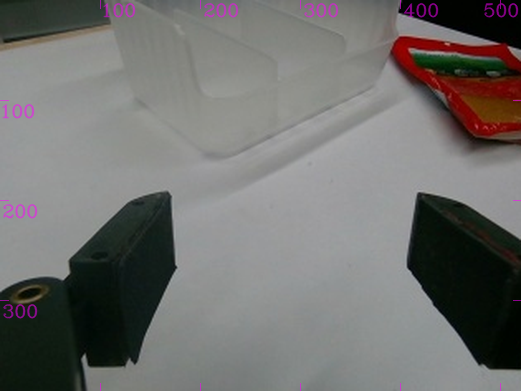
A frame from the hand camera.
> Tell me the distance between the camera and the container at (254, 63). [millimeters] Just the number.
259
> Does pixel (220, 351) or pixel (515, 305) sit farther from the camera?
pixel (220, 351)
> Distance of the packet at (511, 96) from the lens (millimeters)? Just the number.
349
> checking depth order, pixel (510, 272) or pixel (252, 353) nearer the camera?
pixel (510, 272)
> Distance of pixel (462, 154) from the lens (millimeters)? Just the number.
290
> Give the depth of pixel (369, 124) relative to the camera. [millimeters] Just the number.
311
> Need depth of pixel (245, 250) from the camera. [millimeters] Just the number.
206
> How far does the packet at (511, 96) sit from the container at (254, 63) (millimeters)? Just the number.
265
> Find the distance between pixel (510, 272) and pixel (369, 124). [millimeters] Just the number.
262
